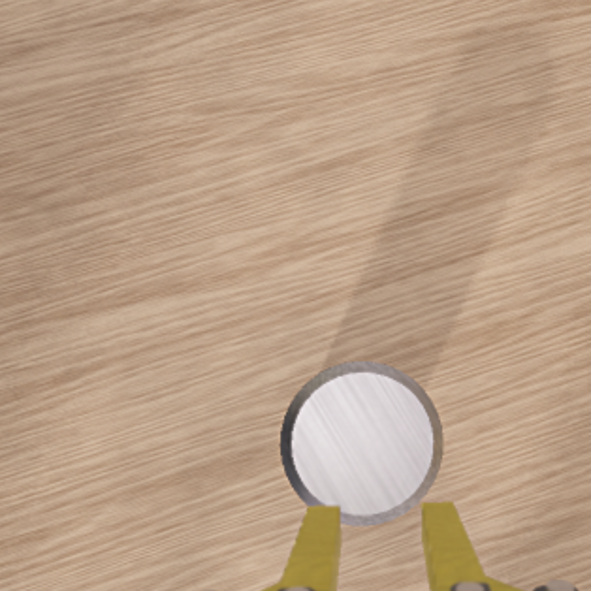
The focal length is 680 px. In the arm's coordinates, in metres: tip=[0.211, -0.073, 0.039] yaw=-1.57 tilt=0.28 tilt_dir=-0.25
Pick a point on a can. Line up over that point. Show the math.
Can: pixel (362, 443)
Spot straight below the gripper: (367, 495)
Offset right in the image ≈ -0.001 m
Offset up in the image ≈ 0.016 m
Image right, in the arm's axes = (cos(yaw), sin(yaw)) = (cos(-1.57), sin(-1.57)) = (0.001, -1.000)
Image up, in the arm's axes = (-sin(yaw), cos(yaw)) = (1.000, 0.001)
Move = offset right * image right + offset up * image up = -0.001 * (0.001, -1.000) + 0.016 * (1.000, 0.001) = (0.016, 0.001) m
New position = tip + move = (0.211, -0.073) + (0.016, 0.001) = (0.227, -0.072) m
Distance to move = sqrt(0.016^2 + 0.001^2) = 0.016 m
Lined up already (within 0.02 m)? 0.016 < 0.02, so yes
